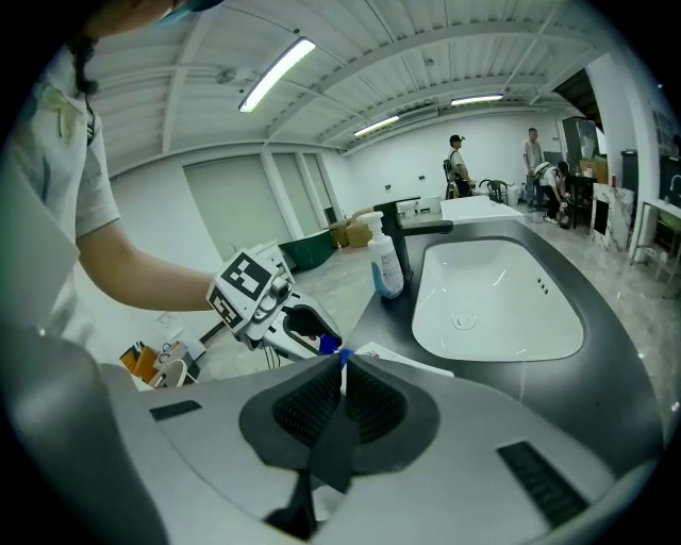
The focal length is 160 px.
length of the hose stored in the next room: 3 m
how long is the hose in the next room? 3 m
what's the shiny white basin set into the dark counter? a sink
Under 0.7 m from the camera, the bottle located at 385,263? Yes.
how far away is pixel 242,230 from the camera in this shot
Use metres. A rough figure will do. Around 2.6 m.
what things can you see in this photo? there's a sink, a black faucet, a pump bottle, a gripper with a black and white marker, some people, cardboard boxes and ceiling lights.
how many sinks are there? there's one sink.
